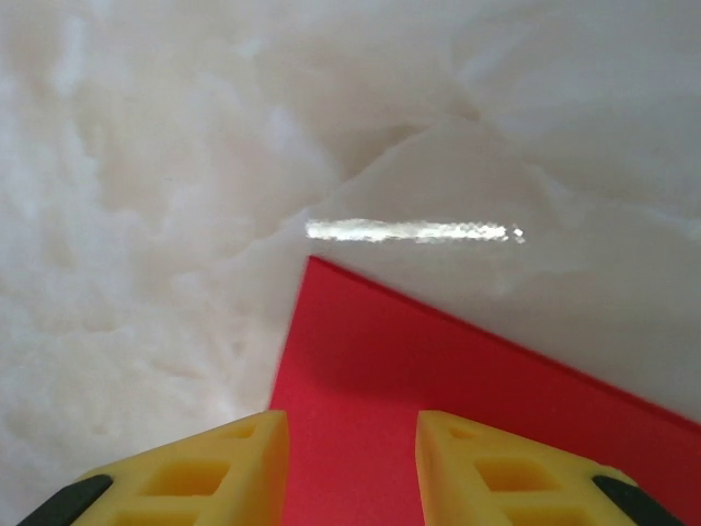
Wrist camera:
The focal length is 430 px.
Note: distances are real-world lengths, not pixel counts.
The estimated distance from the spot at (337, 122) to the spot at (232, 213) is 3.9 centimetres.
The estimated distance from the spot at (267, 345) to the flat red paper near (438, 374) is 4.8 centimetres.
The estimated distance from the spot at (689, 312) to the spot at (395, 340) is 5.5 centimetres.
